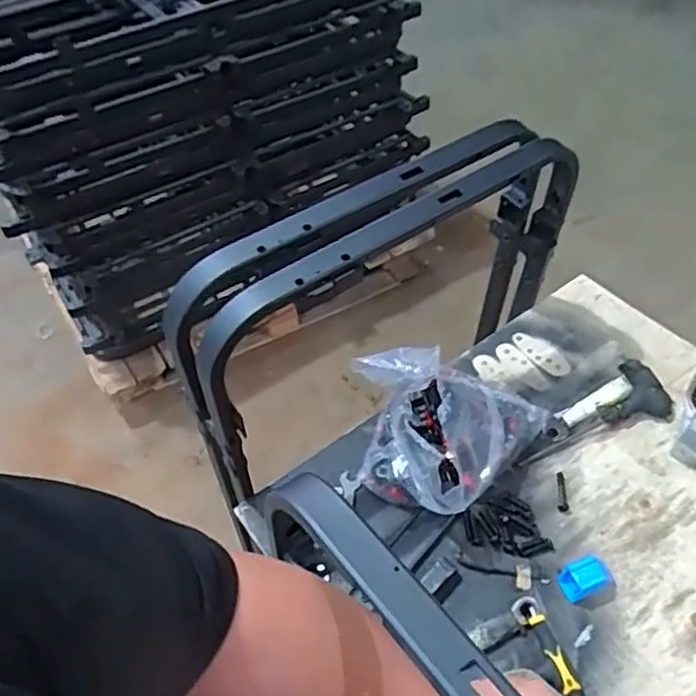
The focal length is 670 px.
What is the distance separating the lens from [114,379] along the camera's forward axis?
169.5 centimetres

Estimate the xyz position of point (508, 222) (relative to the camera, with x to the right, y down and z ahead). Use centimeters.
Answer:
(21.3, -16.6, 87.9)

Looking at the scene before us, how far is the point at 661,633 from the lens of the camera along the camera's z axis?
64.4 centimetres

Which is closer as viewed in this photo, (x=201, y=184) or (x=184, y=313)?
(x=184, y=313)

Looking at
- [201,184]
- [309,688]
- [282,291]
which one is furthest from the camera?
[201,184]

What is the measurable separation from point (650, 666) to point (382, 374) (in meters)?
0.399

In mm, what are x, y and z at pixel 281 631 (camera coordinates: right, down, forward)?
(-38, 165, 386)

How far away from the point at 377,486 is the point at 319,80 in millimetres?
1109

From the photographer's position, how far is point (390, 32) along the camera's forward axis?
1627 millimetres

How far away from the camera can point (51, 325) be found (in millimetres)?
2029

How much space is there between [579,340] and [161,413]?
1245 mm

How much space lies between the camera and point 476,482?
0.720 meters

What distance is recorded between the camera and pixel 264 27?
4.740ft

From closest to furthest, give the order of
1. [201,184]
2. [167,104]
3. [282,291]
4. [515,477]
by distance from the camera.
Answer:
[282,291] < [515,477] < [167,104] < [201,184]

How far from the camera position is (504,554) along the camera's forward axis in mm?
703

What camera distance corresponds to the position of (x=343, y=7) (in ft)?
5.179

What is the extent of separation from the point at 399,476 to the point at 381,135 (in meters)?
1.239

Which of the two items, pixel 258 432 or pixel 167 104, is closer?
pixel 167 104

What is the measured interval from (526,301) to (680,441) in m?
0.284

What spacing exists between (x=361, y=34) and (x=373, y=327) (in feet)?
2.555

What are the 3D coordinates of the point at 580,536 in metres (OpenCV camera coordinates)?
(0.255, 0.207, 0.715)

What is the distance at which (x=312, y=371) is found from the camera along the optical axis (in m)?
1.831

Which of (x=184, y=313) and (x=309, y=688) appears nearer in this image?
(x=309, y=688)
